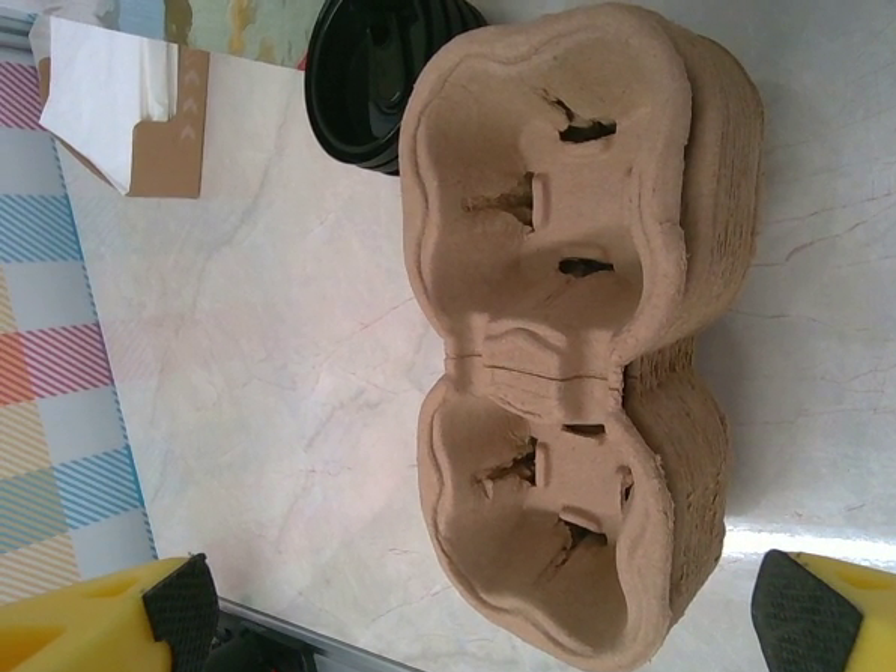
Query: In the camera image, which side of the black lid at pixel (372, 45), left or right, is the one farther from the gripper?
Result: left
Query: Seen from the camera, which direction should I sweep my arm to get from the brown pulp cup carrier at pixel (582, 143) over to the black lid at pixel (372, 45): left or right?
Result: left
